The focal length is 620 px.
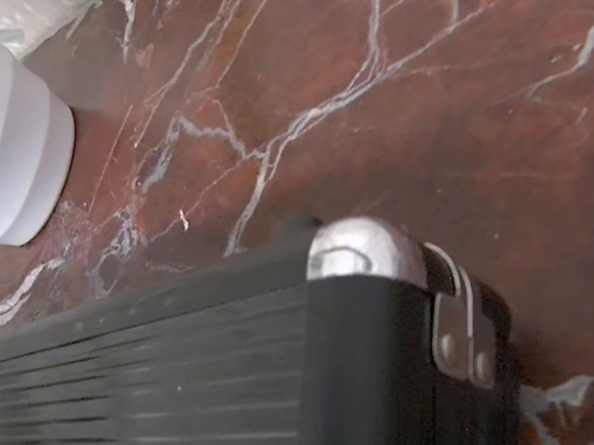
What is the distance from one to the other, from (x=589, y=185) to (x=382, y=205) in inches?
2.42

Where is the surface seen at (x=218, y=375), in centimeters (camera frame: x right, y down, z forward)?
(-1.6, 2.8, 11.9)

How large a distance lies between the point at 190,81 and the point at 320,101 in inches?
3.79

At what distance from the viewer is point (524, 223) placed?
159 millimetres

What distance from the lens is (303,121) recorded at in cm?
23.5

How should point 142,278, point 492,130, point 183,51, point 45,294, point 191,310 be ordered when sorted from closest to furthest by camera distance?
point 191,310 < point 492,130 < point 142,278 < point 183,51 < point 45,294

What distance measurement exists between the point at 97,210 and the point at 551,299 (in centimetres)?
25.1

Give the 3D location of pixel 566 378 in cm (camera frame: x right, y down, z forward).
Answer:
(6.1, 3.3, 13.7)

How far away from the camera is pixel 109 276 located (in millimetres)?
302

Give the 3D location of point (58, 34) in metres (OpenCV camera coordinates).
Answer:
(-0.168, -0.118, 0.462)

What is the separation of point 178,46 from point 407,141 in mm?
167

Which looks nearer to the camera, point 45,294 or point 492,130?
point 492,130

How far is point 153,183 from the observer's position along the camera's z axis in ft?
0.980

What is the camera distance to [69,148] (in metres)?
0.377

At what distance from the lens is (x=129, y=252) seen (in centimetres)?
29.6

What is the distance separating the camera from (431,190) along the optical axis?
0.601ft

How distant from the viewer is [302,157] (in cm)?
22.9

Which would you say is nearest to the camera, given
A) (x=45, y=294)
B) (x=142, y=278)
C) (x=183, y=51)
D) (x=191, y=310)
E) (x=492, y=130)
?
(x=191, y=310)

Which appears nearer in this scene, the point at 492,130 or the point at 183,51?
the point at 492,130

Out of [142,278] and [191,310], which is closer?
[191,310]

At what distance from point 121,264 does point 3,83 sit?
121 mm

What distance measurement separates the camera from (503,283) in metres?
0.157

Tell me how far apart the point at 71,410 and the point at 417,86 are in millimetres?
135
